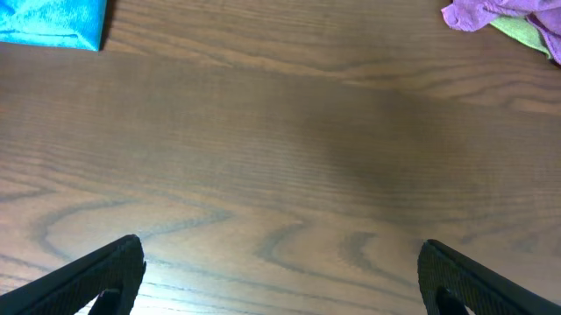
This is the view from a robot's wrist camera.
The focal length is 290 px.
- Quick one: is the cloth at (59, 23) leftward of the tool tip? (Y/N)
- Y.
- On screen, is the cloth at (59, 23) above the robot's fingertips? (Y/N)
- Y.
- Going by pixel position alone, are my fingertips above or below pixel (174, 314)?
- Above.
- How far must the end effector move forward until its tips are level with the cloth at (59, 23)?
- Approx. 29 cm.
